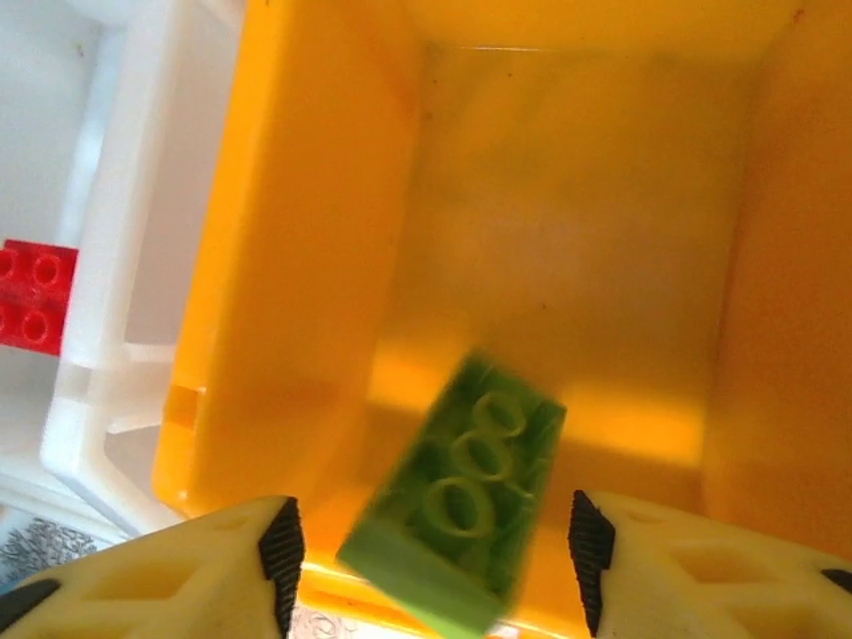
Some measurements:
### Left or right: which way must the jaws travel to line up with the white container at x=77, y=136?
Left, I think.

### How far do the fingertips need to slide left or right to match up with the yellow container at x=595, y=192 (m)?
Roughly 0.05 m right.

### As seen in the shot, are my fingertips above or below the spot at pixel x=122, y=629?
The fingertips appear above the spot at pixel x=122, y=629 in the shot.

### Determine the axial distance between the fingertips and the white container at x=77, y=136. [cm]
14 cm forward.

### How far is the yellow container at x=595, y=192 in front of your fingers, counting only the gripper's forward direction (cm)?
Approximately 8 cm.

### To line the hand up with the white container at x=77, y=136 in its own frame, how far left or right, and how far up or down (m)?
Go 0.14 m left and 0.05 m up.

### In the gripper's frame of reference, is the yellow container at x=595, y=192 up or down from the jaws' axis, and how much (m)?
Shift 0.04 m up.

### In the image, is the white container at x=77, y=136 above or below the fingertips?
In the image, the white container at x=77, y=136 is above the fingertips.

